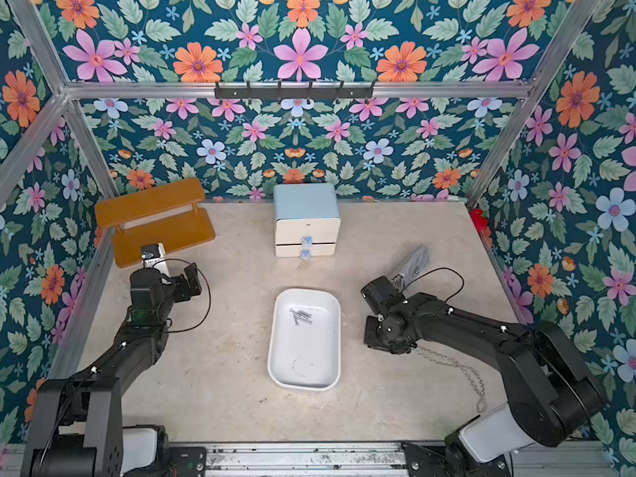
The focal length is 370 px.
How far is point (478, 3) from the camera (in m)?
0.809
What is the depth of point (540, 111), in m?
0.952
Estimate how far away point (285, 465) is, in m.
0.763
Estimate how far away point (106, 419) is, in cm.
43.5
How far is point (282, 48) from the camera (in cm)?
88.5
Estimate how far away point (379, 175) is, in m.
1.190
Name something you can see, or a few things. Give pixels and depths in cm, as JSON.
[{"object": "black hook rail", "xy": [248, 92], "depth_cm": 93.3}, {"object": "red strawberry toy", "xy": [480, 222], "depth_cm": 118.2}, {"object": "orange wooden shelf", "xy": [195, 227], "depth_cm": 116.1}]
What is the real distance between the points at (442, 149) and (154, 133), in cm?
84.8
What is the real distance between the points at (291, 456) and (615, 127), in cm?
93.3
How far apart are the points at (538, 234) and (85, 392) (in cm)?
106.4
